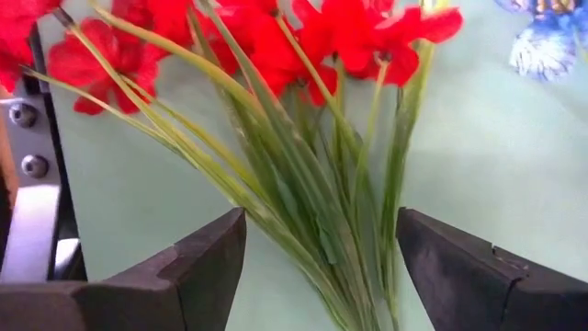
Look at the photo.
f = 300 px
What is the depth value of the bunched green stems at (x=317, y=221) in inches? No need to be exact.
Answer:
5 in
Would you say the surface at (x=559, y=300) or the surface at (x=403, y=271) is farther from the camera?
Answer:
the surface at (x=403, y=271)
camera to the surface at (x=514, y=238) distance pls
Give it in inches. No need to be exact.
Answer:
5 in
So is the surface at (x=351, y=161) further from the camera than 10 in, would you say? Answer yes or no.
Answer:
no
Give the 3D distance separating the bunched green stems at (x=317, y=221) and the surface at (x=311, y=83). Give it in inches. No need to be exact.
Answer:
2 in
Can you tell how far the surface at (x=186, y=152) is from the camera in inches? No need to be exact.
Answer:
5 in
